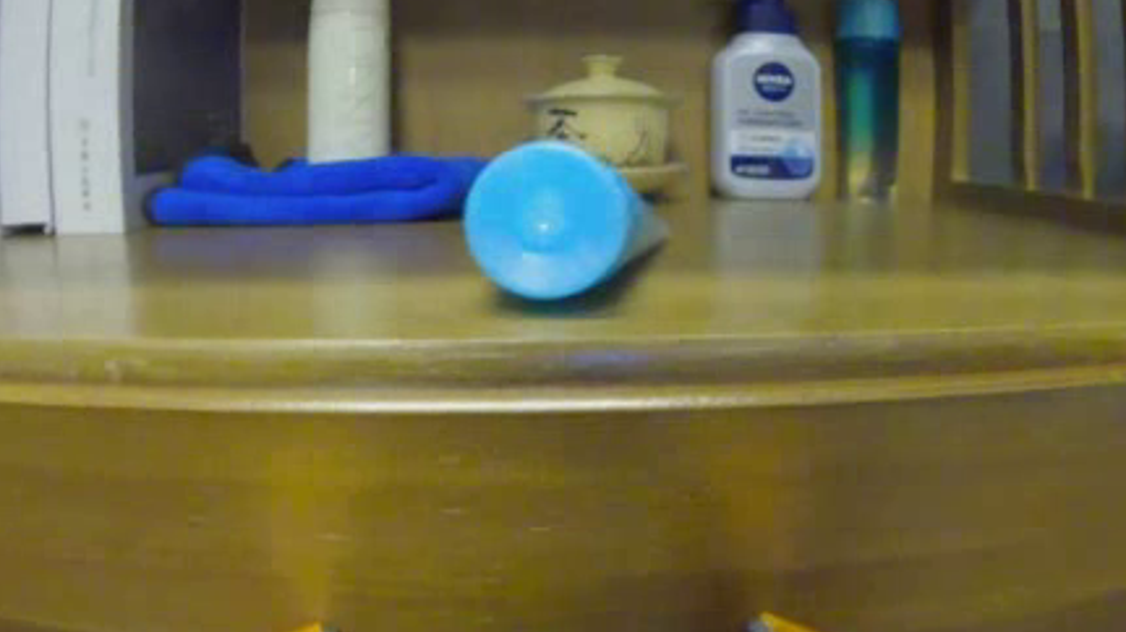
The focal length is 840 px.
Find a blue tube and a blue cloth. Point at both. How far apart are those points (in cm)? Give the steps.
Blue tube: pixel (552, 220), depth ≈ 15.8 cm
Blue cloth: pixel (314, 189), depth ≈ 33.3 cm
Gap across the image ≈ 10.3 cm
Depth gap = 33.3 - 15.8 = 17.5 cm
Straight-line distance = √(gap across the image² + depth gap²) = √(10.3² + 17.5²) = 20.3 cm
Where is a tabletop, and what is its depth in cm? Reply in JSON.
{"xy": [941, 312], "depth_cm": 15.0}
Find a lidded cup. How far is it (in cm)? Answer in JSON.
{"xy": [604, 116], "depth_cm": 39.2}
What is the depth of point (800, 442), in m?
0.130
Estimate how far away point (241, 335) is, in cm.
13.4
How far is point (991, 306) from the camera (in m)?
0.154
